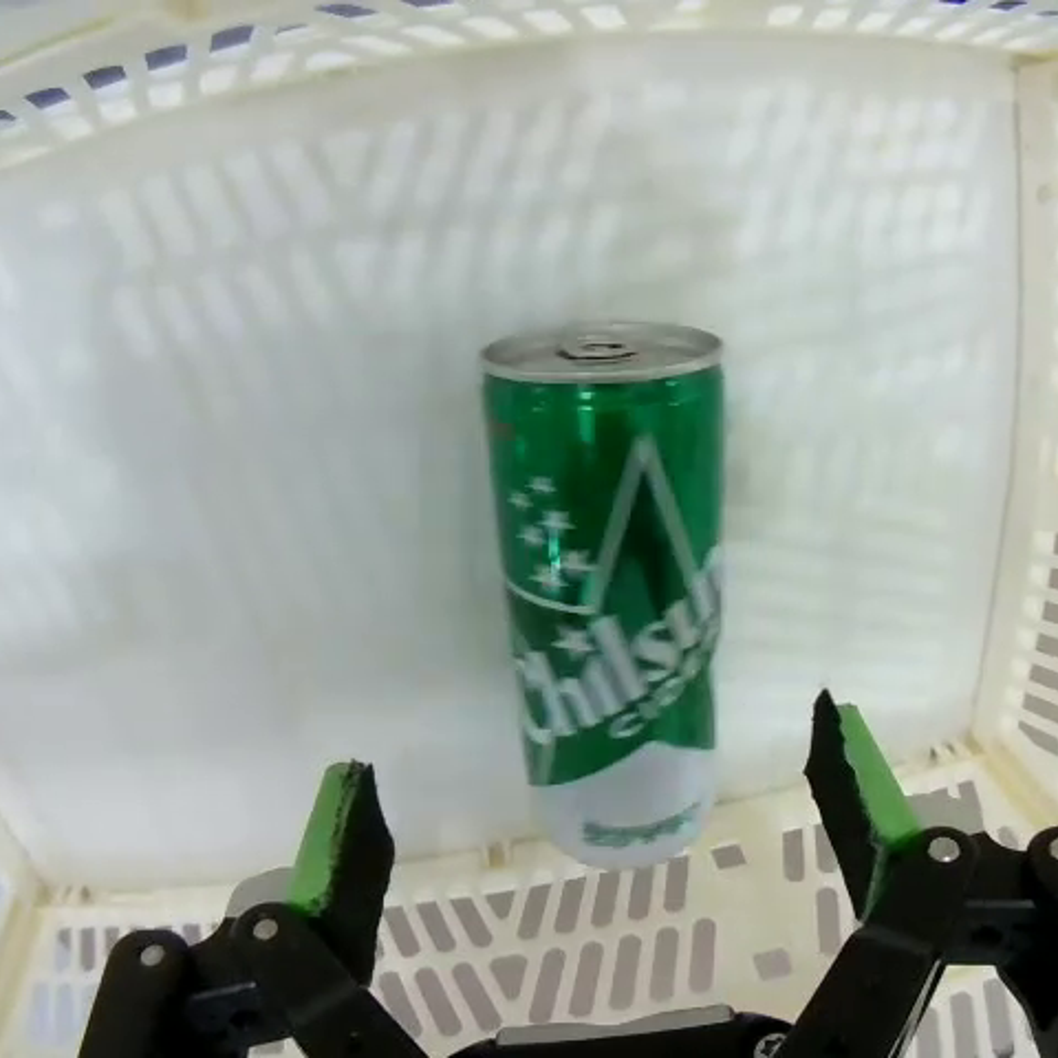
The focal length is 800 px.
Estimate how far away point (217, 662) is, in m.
0.21
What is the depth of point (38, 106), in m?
0.10
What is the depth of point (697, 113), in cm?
17.0
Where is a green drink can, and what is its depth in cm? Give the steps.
Pixel: (611, 585)
Edge pixels: (505, 595), (721, 595)
Size in the image = 721 - 505 = 216 px
Physical size ≈ 5.0 cm
Depth = focal length × physical size / size in the image = 800 × 5.0 / 216 = 18.5 cm
